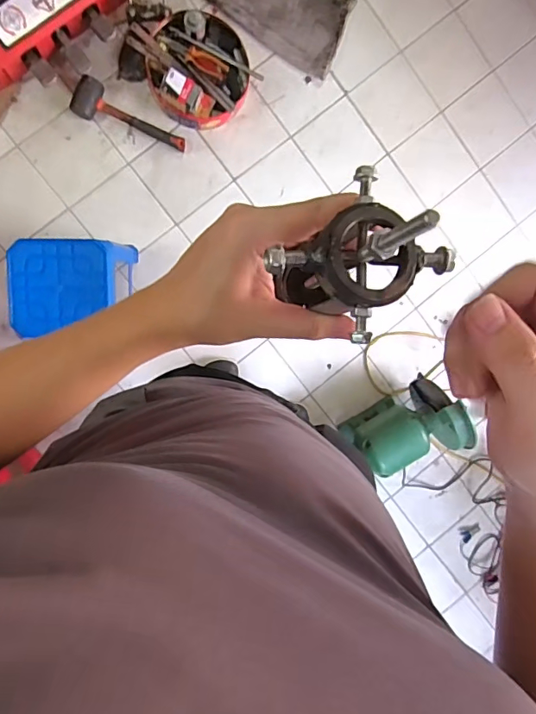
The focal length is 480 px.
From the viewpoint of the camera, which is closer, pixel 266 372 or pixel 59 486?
pixel 59 486

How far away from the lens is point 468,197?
1.399 meters

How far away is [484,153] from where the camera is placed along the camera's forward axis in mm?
1398

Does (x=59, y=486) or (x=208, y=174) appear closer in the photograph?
(x=59, y=486)

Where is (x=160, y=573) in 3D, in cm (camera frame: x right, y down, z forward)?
(-3.4, 6.8, 15.0)

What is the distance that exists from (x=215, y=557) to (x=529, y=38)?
5.771ft

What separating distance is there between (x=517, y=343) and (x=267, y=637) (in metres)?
0.135

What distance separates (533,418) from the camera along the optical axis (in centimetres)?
18.5

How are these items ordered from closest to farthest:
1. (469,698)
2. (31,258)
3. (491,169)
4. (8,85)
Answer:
1. (469,698)
2. (31,258)
3. (8,85)
4. (491,169)

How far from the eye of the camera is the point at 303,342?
1.353m

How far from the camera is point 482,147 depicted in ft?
4.581

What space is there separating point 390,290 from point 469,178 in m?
1.364

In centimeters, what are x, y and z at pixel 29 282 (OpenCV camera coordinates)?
(-51.5, -16.1, 104.0)

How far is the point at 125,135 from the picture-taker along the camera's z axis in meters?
1.269

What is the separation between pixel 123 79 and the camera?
4.147ft

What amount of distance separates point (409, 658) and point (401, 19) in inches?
62.97

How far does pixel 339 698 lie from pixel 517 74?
1702 mm

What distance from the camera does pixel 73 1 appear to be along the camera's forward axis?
1.032 metres

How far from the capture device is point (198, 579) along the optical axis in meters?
0.154

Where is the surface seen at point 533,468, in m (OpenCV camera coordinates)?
(0.111, 0.047, 0.200)

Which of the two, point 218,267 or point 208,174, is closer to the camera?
point 218,267

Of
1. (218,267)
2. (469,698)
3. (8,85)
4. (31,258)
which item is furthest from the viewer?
(8,85)

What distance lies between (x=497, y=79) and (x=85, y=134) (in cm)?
116.5
